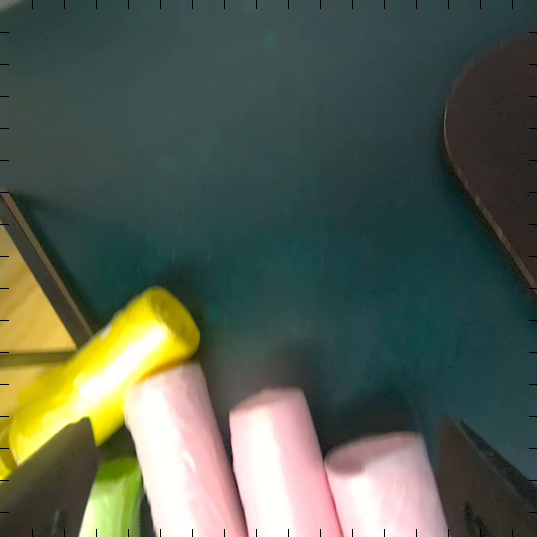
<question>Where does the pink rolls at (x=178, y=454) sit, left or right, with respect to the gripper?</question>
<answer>Left, no doubt.</answer>
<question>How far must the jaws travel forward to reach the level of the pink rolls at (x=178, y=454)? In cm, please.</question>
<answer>8.4 cm in the pointing direction.</answer>
